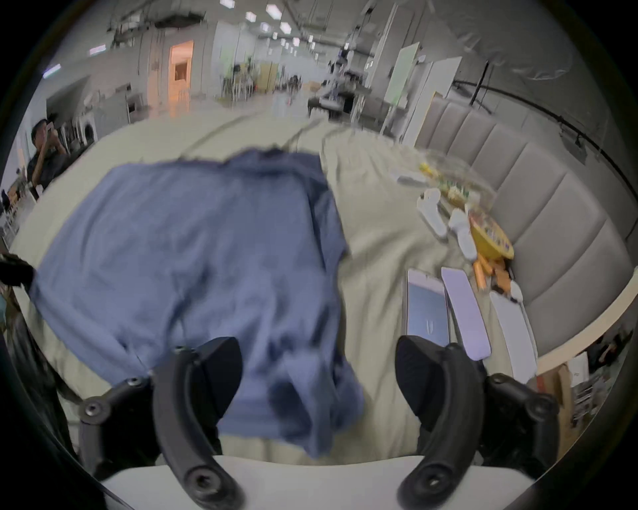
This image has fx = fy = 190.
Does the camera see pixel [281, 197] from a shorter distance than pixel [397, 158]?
Yep.
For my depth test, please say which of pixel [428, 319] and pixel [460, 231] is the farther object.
Pixel [460, 231] is farther.
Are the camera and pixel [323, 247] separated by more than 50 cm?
Nope.
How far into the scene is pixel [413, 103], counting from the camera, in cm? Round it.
Estimated at 230 cm.
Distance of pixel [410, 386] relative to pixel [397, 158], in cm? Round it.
About 71 cm, straight-line.
